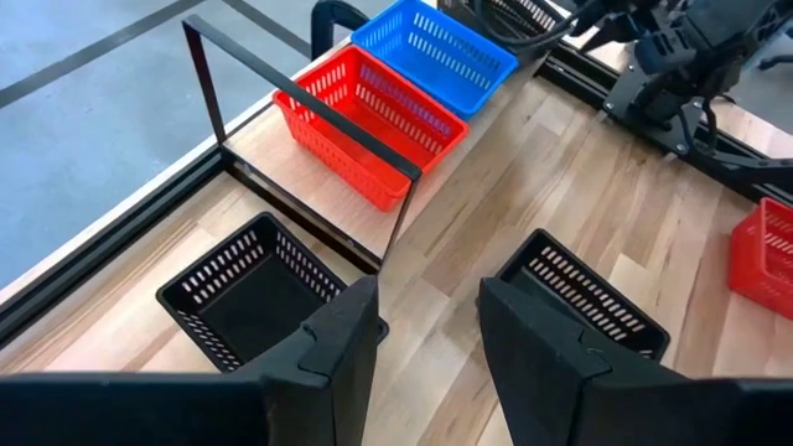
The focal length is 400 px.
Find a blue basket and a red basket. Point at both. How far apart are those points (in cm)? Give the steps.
Blue basket: at (450, 61), depth: about 48.7 cm
Red basket: at (761, 240), depth: about 45.0 cm
Offset in the image plane: about 41.0 cm
Depth offset = 48.7 - 45.0 = 3.7 cm
Distance = sqrt(offset in the image plane^2 + depth offset^2) = sqrt(41.0^2 + 3.7^2) = 41.2 cm
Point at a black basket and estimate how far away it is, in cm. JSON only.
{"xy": [240, 299], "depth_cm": 37.7}
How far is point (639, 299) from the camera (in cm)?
45.1
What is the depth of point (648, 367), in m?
0.061
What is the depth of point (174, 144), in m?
1.520
